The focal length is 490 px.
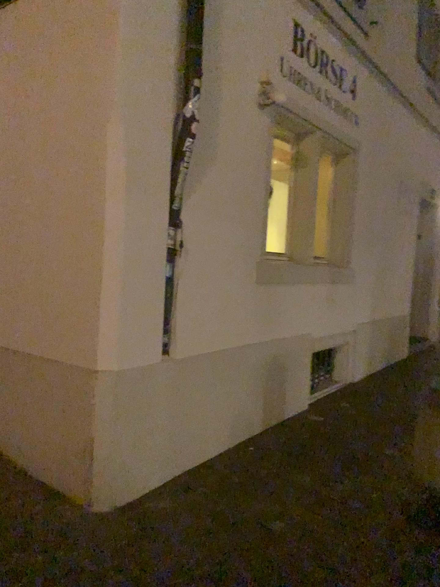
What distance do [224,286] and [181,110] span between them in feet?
3.97

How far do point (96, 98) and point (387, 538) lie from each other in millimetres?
2827

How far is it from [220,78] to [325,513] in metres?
2.78

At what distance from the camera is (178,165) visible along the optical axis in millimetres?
2955

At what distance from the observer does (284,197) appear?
4.68 m

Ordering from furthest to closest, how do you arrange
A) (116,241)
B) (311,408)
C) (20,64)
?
(311,408)
(20,64)
(116,241)

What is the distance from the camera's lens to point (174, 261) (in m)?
3.01

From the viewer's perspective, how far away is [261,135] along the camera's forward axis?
3.71m

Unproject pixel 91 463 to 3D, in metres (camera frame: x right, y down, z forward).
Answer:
(-0.69, 0.95, 2.65)

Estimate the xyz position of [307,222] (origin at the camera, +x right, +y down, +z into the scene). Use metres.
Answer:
(0.82, -0.60, 4.55)

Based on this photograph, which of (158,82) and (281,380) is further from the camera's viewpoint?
(281,380)

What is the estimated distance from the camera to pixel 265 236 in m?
4.68

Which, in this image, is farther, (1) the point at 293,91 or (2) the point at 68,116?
(1) the point at 293,91

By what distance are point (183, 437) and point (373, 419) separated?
2084 millimetres

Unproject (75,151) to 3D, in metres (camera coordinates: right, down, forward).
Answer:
(-0.81, -0.76, 2.74)

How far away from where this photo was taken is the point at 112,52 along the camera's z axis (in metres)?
2.53

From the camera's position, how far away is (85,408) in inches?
105

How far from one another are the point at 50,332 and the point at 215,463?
1.42 metres

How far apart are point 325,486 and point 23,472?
1890 millimetres

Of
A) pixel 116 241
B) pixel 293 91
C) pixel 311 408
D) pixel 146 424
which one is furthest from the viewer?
pixel 311 408

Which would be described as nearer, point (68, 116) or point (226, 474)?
point (68, 116)

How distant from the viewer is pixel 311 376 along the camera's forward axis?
4793 mm

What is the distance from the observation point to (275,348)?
13.5 feet
